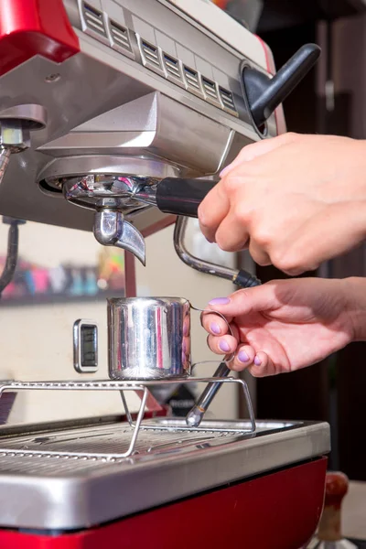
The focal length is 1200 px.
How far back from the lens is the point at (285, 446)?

Approx. 93.1 cm.

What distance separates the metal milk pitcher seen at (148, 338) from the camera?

Approx. 89.1 cm.

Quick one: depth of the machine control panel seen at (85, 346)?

Approx. 107.8 cm.

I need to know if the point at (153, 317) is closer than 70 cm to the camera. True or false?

False.

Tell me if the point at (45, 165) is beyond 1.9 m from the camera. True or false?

False.

